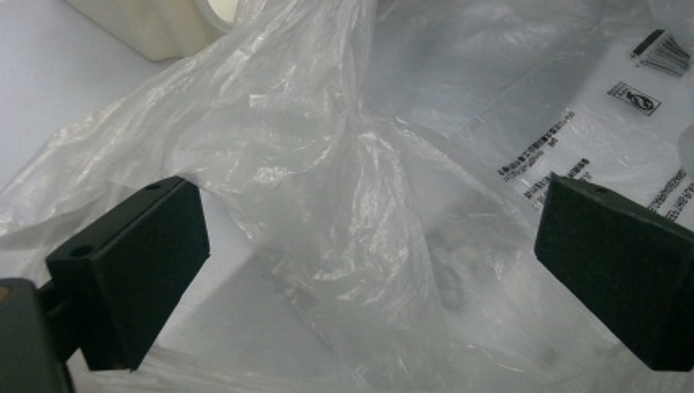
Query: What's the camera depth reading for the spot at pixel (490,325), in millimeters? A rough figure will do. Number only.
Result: 125
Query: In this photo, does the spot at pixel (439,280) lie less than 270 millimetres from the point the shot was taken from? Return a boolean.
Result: True
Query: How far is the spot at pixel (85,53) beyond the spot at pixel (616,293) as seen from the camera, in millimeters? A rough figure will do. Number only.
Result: 148
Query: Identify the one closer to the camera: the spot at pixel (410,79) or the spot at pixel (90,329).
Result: spot at pixel (90,329)
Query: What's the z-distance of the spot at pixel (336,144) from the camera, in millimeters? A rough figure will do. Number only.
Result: 171
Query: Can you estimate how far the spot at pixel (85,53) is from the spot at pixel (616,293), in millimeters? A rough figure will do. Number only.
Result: 287
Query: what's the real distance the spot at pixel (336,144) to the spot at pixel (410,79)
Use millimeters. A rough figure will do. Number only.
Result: 60
